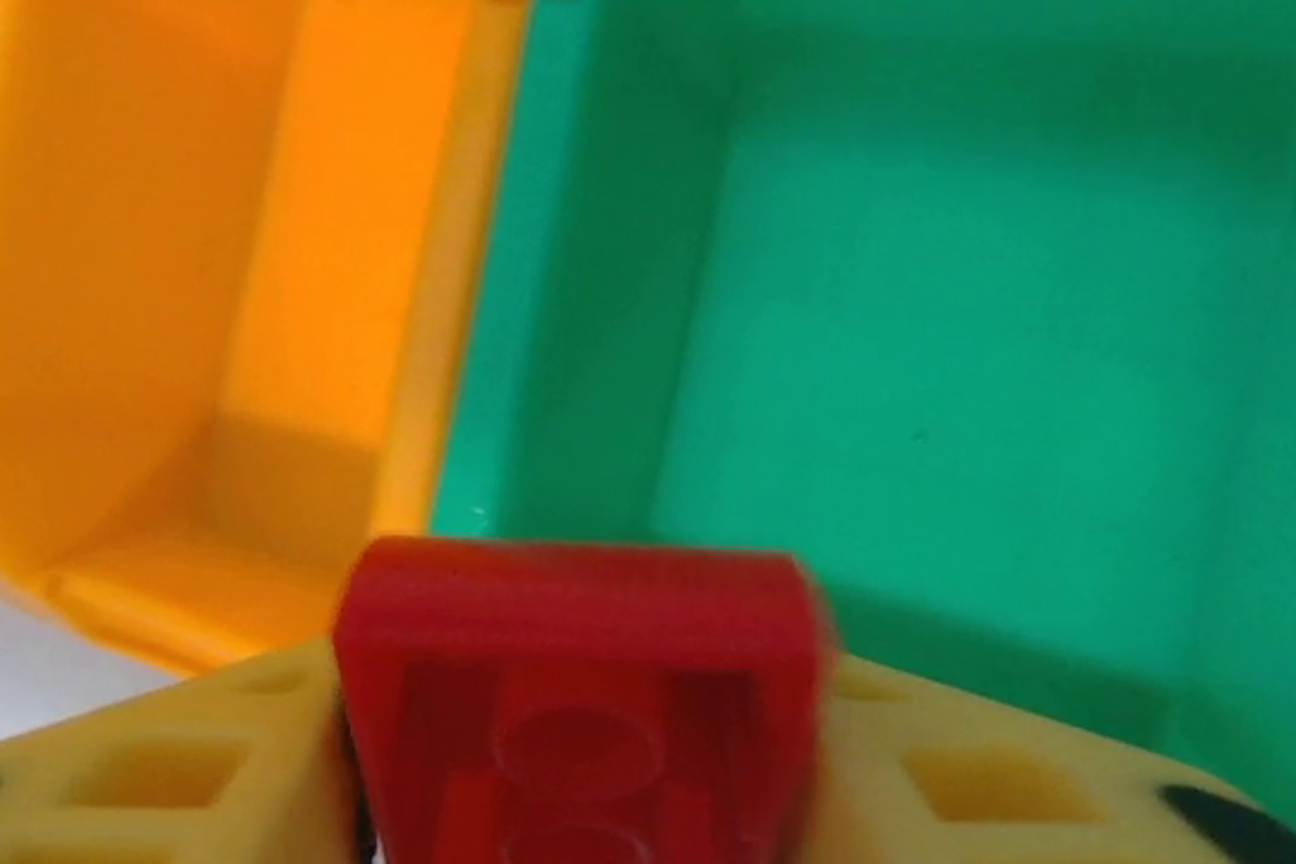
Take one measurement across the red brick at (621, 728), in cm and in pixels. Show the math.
True size ≈ 3.4 cm
Edges: (349, 728), (819, 728)
Size in pixels = 819 - 349 = 470 px
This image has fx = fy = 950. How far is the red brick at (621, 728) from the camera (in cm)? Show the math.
Depth = focal length · true size / size in pixels = 950 · 3.4 / 470 = 6.9 cm
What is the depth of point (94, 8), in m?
0.194
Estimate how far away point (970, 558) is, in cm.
17.5
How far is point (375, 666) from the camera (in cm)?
6.8
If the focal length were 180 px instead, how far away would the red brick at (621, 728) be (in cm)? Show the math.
Depth = focal length · true size / size in pixels = 180 · 3.4 / 470 = 1.3 cm
